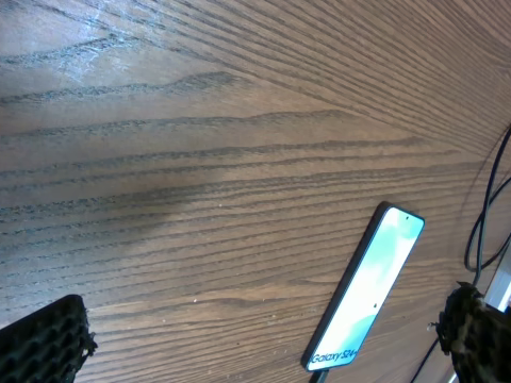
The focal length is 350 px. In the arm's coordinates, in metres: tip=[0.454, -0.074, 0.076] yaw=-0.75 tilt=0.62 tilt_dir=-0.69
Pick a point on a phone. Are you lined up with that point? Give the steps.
Phone: at (395, 227)
Going straight down, the gripper lands at: (148, 204)
Offset right in the picture ~ 0.193 m
Offset up in the picture ~ -0.071 m
Picture right, in the arm's axes = (cos(yaw), sin(yaw)) = (cos(-0.75), sin(-0.75)) = (0.732, -0.682)
Picture up, in the arm's axes = (-sin(yaw), cos(yaw)) = (0.682, 0.732)
Move = offset right * picture right + offset up * picture up = 0.193 * (0.732, -0.682) + (-0.071) * (0.682, 0.732) = (0.093, -0.184) m
Goal = tip + move = (0.454, -0.074) + (0.093, -0.184) = (0.547, -0.258) m
Length of the move = sqrt(0.093**2 + (-0.184)**2) = 0.206 m
Lined up (within 0.02 m)? 0.206 >= 0.02, so no
